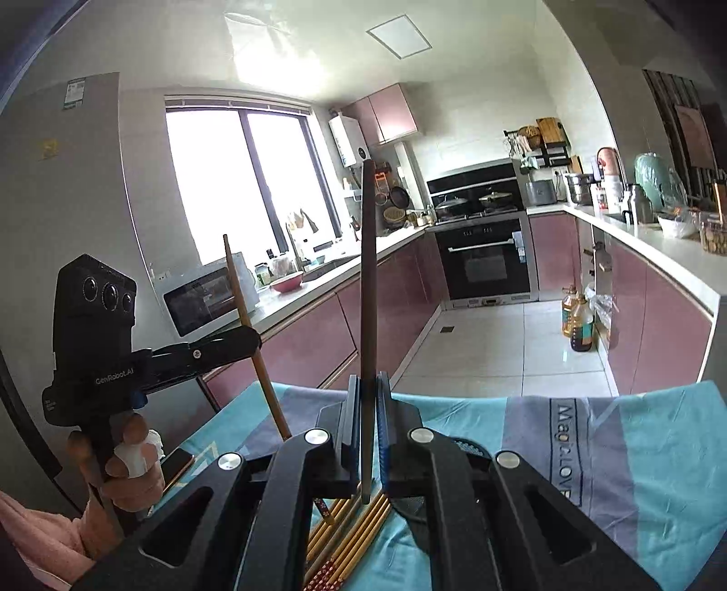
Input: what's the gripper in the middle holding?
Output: a brown wooden chopstick
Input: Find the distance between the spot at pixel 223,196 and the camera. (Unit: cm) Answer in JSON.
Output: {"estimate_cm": 144}
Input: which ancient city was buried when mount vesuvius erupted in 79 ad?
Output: pompeii was buried by the eruption, along with nearby towns like herculaneum.
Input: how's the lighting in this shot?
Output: bright daylight, with the window blown out
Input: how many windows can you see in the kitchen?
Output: there's one window, on the left wall.
